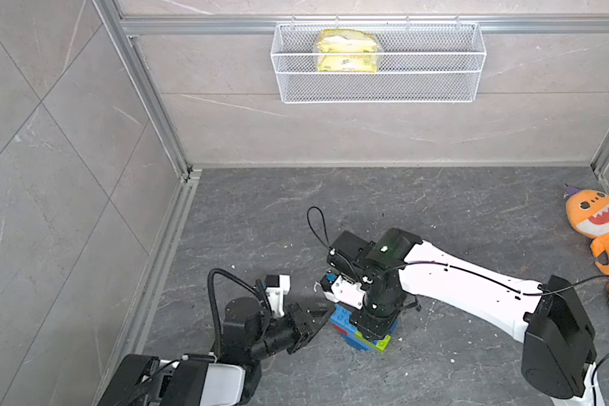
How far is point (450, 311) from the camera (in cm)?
95.3
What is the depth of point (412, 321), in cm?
94.0
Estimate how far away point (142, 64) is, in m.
1.008
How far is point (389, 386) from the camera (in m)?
0.856
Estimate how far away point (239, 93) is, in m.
1.083
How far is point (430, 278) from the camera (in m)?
0.574
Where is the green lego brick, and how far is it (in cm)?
(381, 345), 83.3 cm
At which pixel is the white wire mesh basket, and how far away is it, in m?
(311, 63), 0.907 m
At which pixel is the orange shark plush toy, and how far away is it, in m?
(596, 214), 1.019 m
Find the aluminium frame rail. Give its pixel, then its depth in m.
(125, 20), 0.930 m
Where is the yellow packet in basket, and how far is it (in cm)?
(330, 41), 88.2 cm
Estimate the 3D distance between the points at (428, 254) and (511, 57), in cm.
63.2
